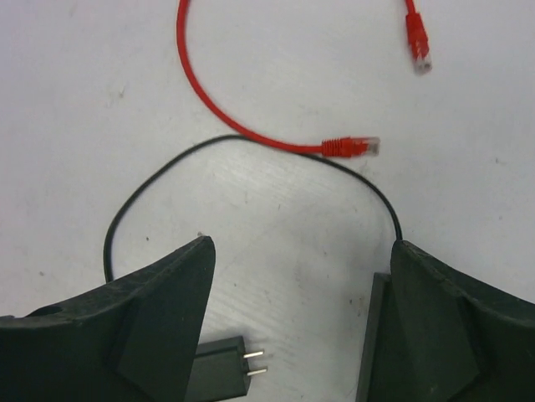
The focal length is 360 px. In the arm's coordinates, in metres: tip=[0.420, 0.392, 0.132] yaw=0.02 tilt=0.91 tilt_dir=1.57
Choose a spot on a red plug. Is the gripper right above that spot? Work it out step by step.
Red plug: pixel (347, 146)
Where the gripper would land: (301, 230)
Offset right in the picture ≈ 0.033 m
Offset up in the picture ≈ 0.061 m
Picture right, in the arm's axes = (cos(yaw), sin(yaw)) = (cos(0.02), sin(0.02)) = (1.000, 0.020)
Picture up, in the arm's axes = (-sin(yaw), cos(yaw)) = (-0.020, 1.000)
Move = offset right * picture right + offset up * picture up = 0.033 * (1.000, 0.020) + 0.061 * (-0.020, 1.000) = (0.032, 0.062) m
Goal = tip + move = (0.420, 0.392) + (0.032, 0.062) = (0.452, 0.454) m
Distance to move = sqrt(0.032^2 + 0.062^2) = 0.070 m
Lined up (within 0.02 m)? 0.070 >= 0.02, so no
